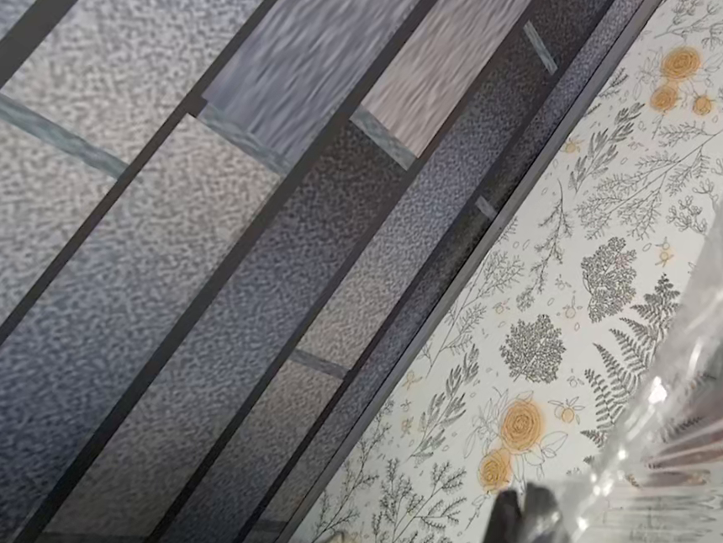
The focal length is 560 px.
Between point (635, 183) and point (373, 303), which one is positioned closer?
point (635, 183)

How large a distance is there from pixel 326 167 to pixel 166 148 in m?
0.115

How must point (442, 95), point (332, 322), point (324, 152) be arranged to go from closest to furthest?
1. point (324, 152)
2. point (442, 95)
3. point (332, 322)

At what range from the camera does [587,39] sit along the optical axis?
21.80 inches

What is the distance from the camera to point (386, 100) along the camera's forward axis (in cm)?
46.4

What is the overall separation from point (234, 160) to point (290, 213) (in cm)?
6.2

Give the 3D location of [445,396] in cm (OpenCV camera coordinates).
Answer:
(8.1, 10.6, 53.8)

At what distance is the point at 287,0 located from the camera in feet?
1.270

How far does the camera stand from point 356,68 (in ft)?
1.434

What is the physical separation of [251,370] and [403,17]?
296 mm

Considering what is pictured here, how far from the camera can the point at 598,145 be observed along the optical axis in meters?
0.520

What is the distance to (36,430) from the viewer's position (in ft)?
1.460

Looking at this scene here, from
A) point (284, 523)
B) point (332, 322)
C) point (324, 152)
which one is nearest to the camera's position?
point (324, 152)

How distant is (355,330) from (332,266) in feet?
0.252

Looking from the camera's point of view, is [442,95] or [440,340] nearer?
[442,95]

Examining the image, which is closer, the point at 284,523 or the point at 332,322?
the point at 332,322

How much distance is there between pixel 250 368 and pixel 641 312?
325 mm

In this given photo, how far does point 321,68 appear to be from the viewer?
1.387 feet

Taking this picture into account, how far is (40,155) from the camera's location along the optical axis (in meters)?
0.365

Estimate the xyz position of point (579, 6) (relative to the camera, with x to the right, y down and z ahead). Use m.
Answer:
(0.221, -0.256, 0.527)

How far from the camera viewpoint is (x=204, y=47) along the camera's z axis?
0.377m

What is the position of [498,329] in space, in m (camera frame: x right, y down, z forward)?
(0.128, 0.051, 0.527)

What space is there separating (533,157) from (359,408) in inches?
11.86
